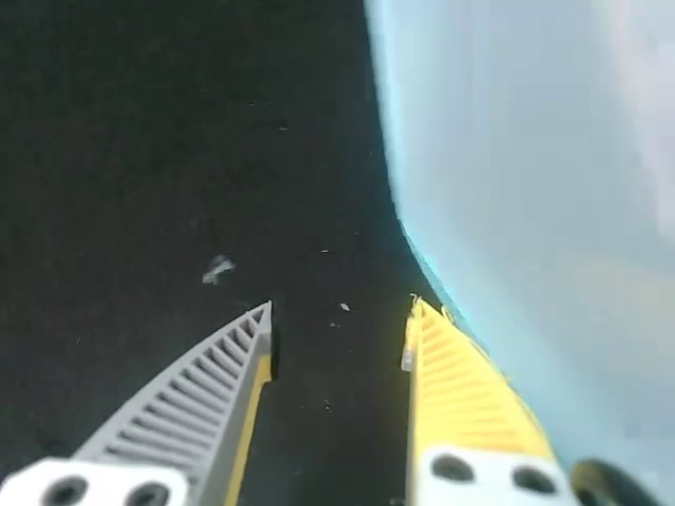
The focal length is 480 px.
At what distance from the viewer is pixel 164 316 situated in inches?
9.12

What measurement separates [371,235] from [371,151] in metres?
0.041

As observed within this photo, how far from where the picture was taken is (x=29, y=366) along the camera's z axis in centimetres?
23.2

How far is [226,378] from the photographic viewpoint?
102 mm

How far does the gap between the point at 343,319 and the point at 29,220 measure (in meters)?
0.159

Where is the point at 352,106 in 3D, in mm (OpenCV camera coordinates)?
(13, -68, 234)

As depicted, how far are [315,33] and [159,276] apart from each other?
0.461 ft

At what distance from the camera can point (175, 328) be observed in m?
0.232

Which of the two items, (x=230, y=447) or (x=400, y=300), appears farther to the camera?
(x=400, y=300)

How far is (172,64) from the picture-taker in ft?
0.769

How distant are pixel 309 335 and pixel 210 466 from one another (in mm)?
154

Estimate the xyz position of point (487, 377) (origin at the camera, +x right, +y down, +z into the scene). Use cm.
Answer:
(3.4, 2.7, 10.0)

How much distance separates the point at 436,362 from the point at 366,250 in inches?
5.16

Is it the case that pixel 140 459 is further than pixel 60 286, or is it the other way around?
pixel 60 286

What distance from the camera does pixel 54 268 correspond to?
0.232 meters

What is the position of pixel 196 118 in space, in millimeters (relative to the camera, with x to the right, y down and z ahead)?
(-63, -62, 234)

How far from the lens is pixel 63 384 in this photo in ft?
0.759

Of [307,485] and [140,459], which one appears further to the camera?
[307,485]

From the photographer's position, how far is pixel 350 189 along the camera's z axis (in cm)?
23.4

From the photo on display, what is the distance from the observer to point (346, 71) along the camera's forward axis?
23.4cm
